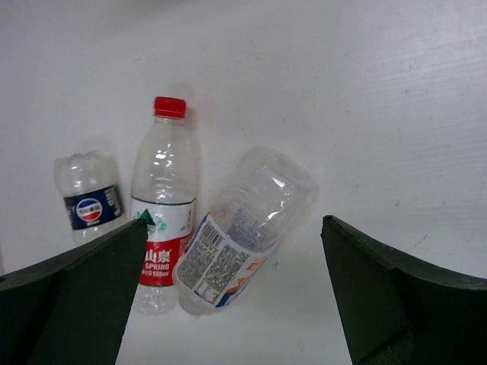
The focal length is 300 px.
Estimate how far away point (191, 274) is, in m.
0.268
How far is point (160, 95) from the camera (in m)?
0.341
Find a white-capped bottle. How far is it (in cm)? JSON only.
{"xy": [87, 186], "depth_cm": 34.5}
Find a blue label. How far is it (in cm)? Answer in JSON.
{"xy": [95, 208], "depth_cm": 34.7}
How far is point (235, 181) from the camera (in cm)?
31.1
